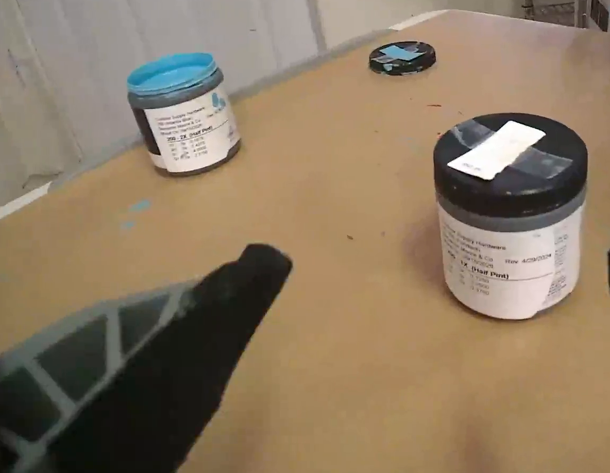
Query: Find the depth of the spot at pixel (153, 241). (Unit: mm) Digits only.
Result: 369
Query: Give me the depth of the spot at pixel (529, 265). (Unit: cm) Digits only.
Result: 22.0
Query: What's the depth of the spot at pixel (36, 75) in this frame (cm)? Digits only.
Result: 153.9
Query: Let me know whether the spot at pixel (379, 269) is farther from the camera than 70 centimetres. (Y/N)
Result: N
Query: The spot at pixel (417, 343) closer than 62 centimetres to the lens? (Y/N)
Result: Y
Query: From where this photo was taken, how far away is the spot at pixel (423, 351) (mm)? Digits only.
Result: 249
